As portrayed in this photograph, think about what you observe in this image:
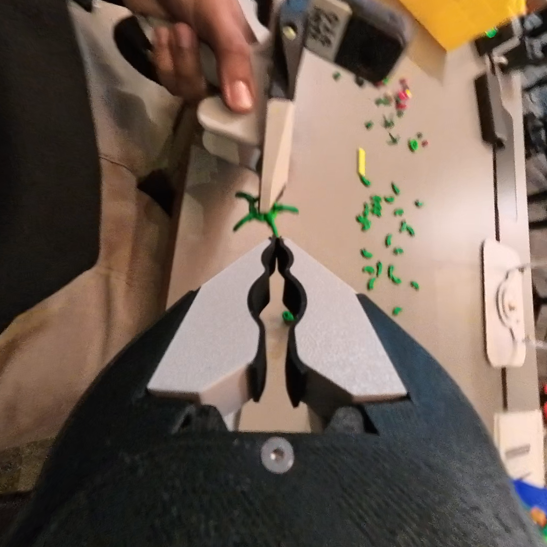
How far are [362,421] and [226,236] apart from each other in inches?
7.80

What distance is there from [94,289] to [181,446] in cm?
20.3

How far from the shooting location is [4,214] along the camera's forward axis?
0.137 metres

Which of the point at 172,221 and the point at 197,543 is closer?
the point at 197,543

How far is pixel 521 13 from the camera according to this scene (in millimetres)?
387

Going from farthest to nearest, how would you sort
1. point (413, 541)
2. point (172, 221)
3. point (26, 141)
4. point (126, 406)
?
point (172, 221) → point (26, 141) → point (126, 406) → point (413, 541)

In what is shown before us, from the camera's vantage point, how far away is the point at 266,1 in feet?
0.644

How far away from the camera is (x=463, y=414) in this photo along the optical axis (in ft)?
0.199

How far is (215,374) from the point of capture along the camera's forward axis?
0.227 ft

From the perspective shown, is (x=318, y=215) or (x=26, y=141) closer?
(x=26, y=141)

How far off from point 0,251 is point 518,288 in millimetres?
753

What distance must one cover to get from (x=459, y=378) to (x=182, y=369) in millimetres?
481

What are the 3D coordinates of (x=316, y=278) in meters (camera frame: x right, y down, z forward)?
(0.016, 0.002, 0.101)

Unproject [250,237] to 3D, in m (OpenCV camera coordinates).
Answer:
(-0.020, -0.033, 0.250)

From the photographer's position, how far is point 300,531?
43 mm

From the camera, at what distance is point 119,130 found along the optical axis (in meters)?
0.229

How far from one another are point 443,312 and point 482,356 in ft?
0.447

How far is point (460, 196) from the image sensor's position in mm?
464

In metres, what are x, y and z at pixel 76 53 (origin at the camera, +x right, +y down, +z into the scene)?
(-0.122, -0.137, 0.169)

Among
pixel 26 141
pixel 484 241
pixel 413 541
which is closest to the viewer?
pixel 413 541

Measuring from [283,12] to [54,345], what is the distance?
0.258 metres

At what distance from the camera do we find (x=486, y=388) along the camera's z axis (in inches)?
18.10
